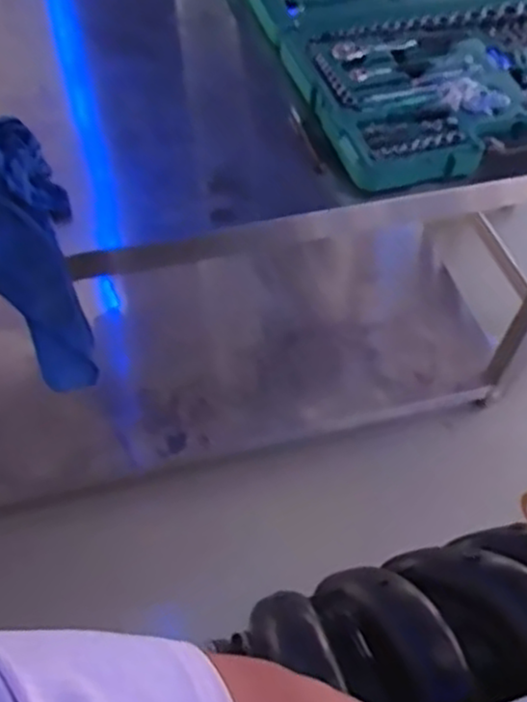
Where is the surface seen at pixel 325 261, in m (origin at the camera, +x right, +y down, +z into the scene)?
(0.178, -0.257, 2.219)

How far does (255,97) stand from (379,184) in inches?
13.01

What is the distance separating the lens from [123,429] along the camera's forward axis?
160.2 centimetres

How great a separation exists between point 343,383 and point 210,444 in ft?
1.175

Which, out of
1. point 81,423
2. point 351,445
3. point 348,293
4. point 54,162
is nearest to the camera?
point 54,162

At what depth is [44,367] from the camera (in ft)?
3.785

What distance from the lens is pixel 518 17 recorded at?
52.17 inches

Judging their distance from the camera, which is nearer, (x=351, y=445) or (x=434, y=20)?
(x=434, y=20)

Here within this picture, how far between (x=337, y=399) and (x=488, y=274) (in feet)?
1.903

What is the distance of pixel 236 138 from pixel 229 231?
0.274 metres

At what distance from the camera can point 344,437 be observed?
1.759 metres

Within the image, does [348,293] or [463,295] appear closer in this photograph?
[463,295]

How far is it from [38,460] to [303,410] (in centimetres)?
59.4

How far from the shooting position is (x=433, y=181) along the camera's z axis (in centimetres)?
112.9

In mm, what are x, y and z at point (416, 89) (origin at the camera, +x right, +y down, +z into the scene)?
(235, -403, 1196)

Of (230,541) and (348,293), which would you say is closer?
(230,541)

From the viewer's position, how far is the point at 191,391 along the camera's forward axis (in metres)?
1.681

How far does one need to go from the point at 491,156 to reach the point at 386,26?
324 millimetres

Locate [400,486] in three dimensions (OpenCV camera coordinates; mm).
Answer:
(339, 338, 1893)

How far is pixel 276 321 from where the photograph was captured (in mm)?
2305

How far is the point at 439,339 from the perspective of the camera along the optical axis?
71.04 inches

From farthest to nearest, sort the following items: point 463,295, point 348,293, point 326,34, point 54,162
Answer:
point 348,293 → point 463,295 → point 326,34 → point 54,162

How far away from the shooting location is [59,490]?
1.533m
